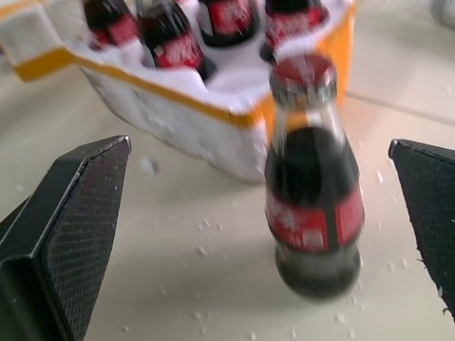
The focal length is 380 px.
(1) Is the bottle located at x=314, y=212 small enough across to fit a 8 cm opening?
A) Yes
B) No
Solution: A)
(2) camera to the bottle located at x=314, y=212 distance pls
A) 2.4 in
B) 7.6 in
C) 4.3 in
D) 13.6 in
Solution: B)
